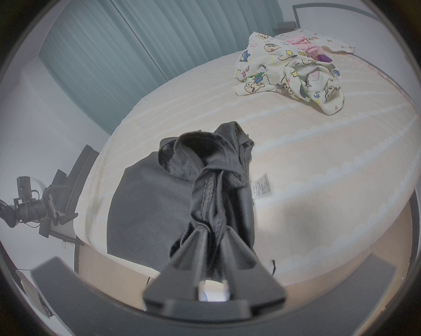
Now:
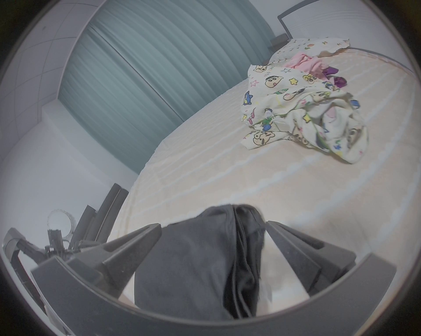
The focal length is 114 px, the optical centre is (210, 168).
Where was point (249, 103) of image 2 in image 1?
[245, 60]
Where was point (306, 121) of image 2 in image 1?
[294, 75]
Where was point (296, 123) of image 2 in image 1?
[285, 75]
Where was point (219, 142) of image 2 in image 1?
[209, 91]
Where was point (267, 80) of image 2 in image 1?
[266, 45]
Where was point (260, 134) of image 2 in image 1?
[252, 83]
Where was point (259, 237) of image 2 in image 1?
[247, 149]
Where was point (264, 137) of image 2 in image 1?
[255, 86]
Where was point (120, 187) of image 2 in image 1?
[92, 149]
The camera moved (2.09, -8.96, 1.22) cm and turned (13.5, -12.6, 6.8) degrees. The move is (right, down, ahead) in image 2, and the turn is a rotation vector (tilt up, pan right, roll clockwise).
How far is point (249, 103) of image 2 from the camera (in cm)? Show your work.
Same point in image 1: (245, 60)
Lens distortion: too large to triangulate
Depth ≈ 28.6 cm
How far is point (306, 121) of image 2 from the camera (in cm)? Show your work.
Same point in image 1: (294, 75)
Lens distortion: too large to triangulate
Depth ≈ 14.3 cm
